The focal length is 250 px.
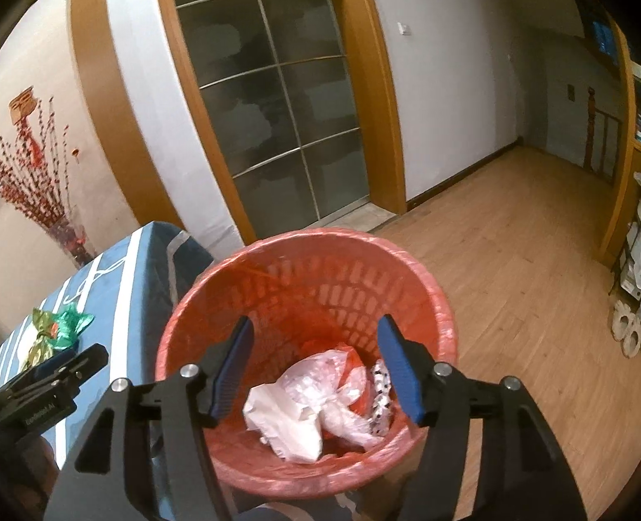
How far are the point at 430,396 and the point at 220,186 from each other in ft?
3.349

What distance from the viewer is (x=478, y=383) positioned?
69mm

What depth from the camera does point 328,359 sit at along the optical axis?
358 millimetres

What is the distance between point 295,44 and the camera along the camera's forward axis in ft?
3.257

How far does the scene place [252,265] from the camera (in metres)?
0.312

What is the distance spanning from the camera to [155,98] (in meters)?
0.622

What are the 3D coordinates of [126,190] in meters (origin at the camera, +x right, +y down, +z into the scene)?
(-0.723, -0.260, 0.713)

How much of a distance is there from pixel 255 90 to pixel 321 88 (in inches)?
15.60

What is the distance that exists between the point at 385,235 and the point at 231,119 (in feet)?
3.562

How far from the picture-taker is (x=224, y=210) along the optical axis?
0.991 metres

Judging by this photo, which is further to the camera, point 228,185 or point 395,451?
point 228,185

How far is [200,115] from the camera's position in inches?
29.24

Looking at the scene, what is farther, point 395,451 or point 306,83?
point 306,83

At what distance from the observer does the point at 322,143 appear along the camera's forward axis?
1.397 metres

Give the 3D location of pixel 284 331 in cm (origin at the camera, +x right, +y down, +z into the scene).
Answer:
(-5.5, 10.9, 37.4)

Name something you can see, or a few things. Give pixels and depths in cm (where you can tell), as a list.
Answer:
- clear plastic bag (339, 398)
- red basket (194, 332): 25.5 cm
- wood floor (504, 278): 102.6 cm

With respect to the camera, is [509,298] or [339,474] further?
[509,298]

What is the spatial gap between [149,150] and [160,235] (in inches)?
19.24
